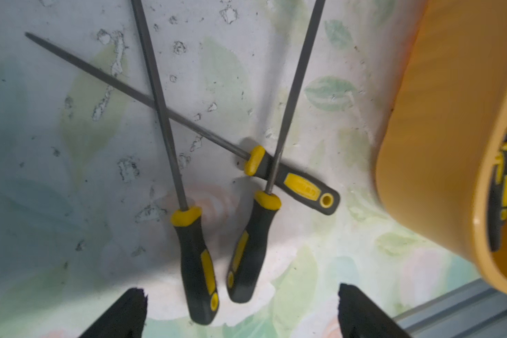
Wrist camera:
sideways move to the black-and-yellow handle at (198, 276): Left 0.022 m.
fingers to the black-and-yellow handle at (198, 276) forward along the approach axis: 0.017 m.
